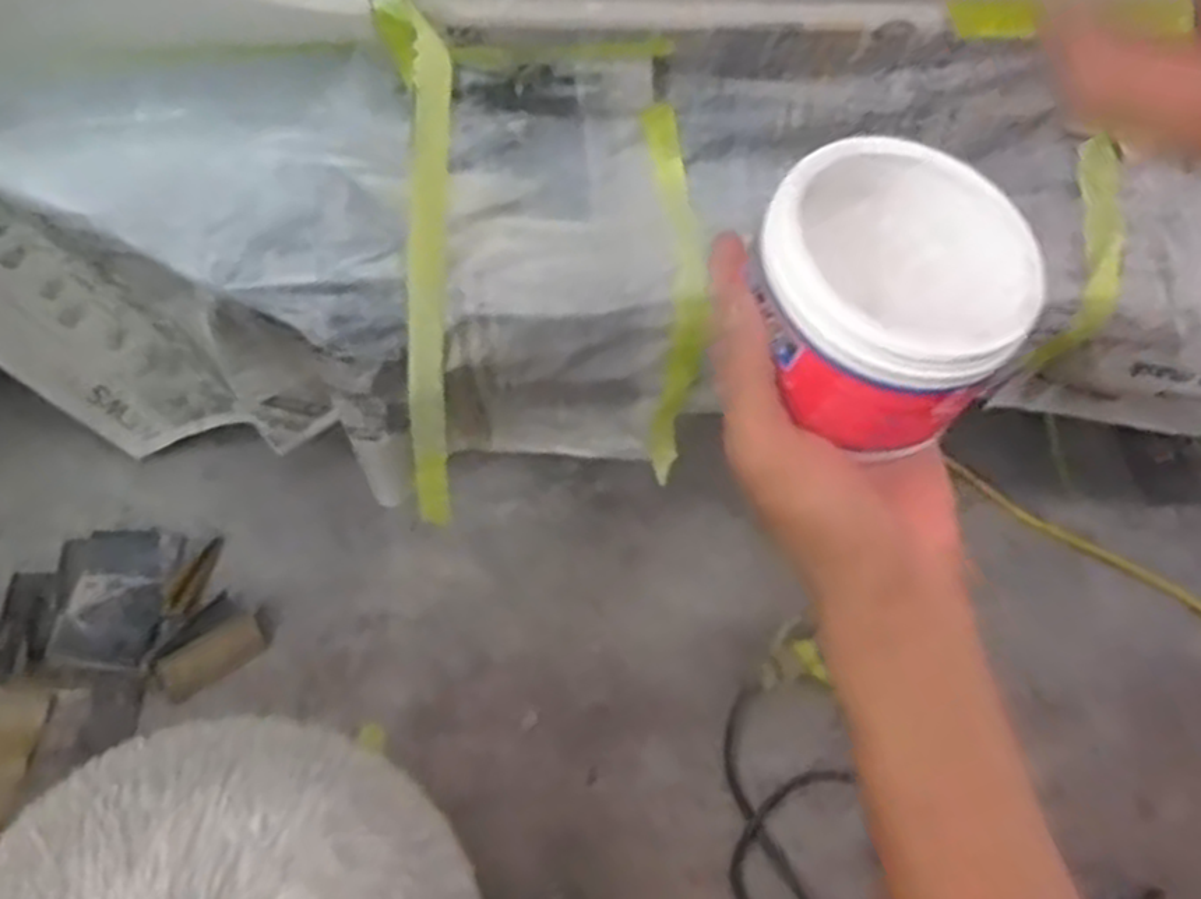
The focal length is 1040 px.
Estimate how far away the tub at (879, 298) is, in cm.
40.0
